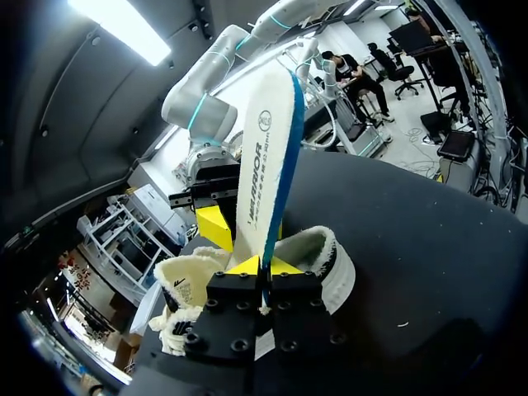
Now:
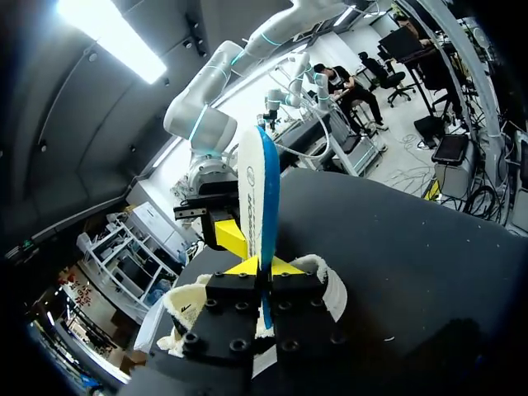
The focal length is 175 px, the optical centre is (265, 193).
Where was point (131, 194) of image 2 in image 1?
[133, 176]
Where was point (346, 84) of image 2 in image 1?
[353, 73]
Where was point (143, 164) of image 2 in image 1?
[145, 146]
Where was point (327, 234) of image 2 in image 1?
[334, 212]
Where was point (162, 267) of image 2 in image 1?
[162, 249]
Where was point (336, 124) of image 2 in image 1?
[341, 111]
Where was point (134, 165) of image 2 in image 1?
[137, 147]
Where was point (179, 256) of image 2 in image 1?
[178, 239]
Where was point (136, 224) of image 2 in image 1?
[137, 206]
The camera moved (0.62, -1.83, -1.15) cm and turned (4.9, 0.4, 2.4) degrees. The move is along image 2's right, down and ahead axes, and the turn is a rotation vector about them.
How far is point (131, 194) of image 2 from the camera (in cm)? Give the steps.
Same point in image 1: (133, 176)
Lens distortion: too large to triangulate
Depth ≈ 368.4 cm
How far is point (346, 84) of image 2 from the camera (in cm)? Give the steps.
Same point in image 1: (353, 73)
Lens distortion: too large to triangulate
Depth ≈ 183.0 cm
